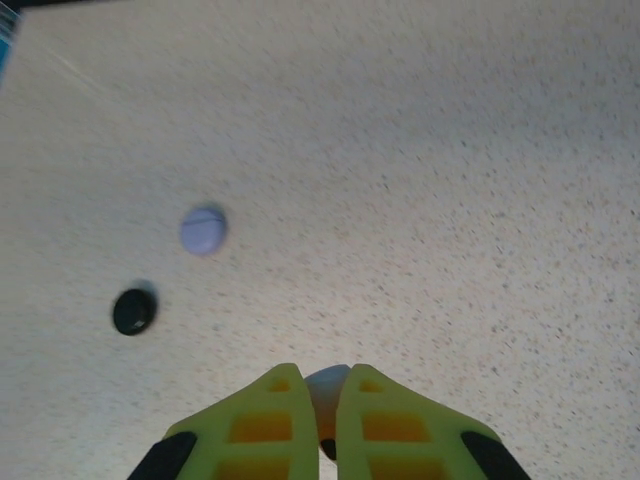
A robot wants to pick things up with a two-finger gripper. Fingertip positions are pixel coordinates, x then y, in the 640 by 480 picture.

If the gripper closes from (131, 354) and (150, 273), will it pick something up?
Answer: Yes

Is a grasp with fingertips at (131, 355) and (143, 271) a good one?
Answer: Yes

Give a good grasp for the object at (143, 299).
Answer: [[132, 345], [144, 280]]

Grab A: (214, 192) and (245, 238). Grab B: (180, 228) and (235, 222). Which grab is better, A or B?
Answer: B

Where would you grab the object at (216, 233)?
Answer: [[191, 264], [222, 202]]

